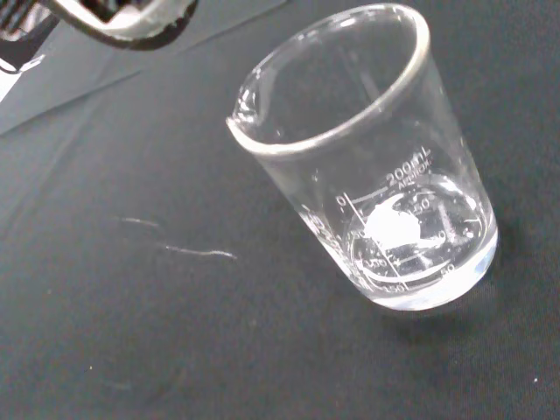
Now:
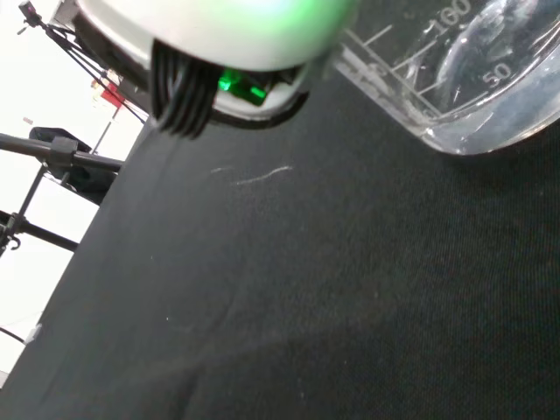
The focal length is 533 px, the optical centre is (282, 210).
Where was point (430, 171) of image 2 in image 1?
[373, 315]
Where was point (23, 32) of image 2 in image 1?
out of view
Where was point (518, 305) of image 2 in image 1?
out of view
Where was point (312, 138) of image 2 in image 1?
[256, 237]
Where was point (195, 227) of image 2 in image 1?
[113, 276]
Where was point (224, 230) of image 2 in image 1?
[156, 293]
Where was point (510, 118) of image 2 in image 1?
[436, 302]
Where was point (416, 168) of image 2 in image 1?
[361, 307]
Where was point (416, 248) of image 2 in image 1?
[366, 374]
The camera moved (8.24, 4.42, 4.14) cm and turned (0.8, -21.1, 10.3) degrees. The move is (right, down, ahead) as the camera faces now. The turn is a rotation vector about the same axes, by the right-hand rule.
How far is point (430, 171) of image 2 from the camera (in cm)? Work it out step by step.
In image 1: (373, 315)
Lens distortion: small
Corrected for the turn = (373, 315) rotated by (-0.8, 21.1, -10.3) degrees = (622, 299)
Parallax in x = 622 - 430 = 192 px
Pixels from centre = 622 - 282 = 340 px
Depth = (focal length * move right - pixels from centre * move ahead) / parallax = (533 * 8.24 - 340 * 4.14) / 192 = (4391.92 - 1407.6) / 192 = 2984.32 / 192 = 15.5 cm
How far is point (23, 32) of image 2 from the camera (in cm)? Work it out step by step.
In image 1: out of view, so can't triangulate
Estimated depth ~ 369.6 cm
